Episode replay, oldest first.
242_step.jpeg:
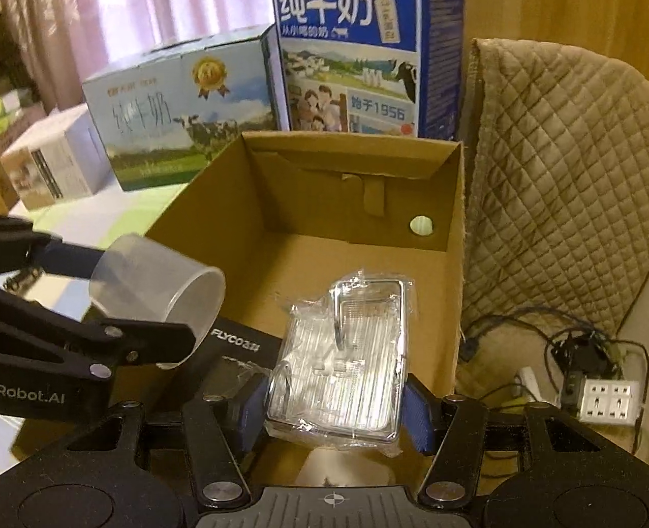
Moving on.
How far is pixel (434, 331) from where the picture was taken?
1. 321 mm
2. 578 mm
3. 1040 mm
1.
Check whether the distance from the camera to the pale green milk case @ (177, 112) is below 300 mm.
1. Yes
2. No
2.
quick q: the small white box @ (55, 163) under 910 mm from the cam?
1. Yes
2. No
1.
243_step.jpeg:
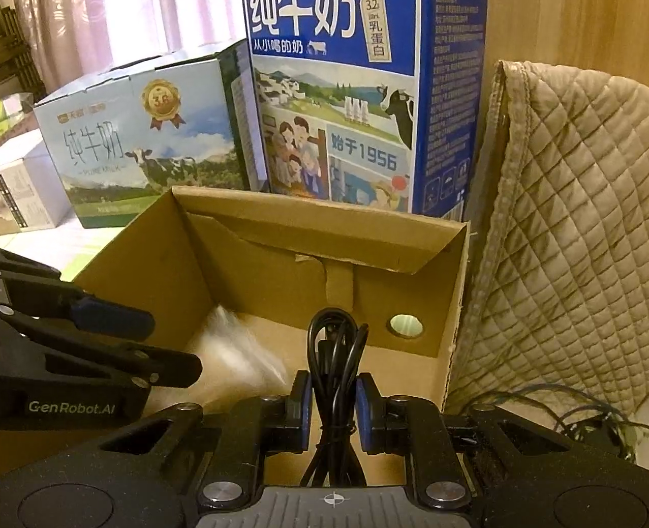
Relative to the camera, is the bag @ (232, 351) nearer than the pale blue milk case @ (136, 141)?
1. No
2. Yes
2.
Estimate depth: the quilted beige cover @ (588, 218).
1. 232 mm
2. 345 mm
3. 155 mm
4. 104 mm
2.
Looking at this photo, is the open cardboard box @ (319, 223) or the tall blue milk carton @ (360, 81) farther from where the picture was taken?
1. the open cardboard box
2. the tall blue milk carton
2.
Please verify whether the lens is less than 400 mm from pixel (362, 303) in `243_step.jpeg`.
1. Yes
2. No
1.
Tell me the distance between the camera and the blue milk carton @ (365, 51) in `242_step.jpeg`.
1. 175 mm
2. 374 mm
2.
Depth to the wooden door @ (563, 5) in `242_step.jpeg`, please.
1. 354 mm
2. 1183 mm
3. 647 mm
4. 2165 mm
1.
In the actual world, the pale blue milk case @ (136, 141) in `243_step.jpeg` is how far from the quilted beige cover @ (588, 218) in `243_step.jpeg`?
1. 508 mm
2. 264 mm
1.
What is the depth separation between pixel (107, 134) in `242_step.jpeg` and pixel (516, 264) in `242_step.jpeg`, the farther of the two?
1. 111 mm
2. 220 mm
1.
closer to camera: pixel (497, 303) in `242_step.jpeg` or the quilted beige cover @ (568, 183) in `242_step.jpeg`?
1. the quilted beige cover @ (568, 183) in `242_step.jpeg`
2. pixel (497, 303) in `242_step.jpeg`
1.
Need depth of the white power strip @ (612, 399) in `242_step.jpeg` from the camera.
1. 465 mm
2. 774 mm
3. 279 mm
1.
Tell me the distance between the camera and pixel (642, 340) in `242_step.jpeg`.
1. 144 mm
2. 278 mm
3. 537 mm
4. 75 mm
3.
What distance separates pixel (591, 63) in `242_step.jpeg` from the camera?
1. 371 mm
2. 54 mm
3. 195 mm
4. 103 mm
1.
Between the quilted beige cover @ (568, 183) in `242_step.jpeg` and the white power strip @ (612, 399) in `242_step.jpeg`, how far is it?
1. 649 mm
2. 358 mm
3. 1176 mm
2.
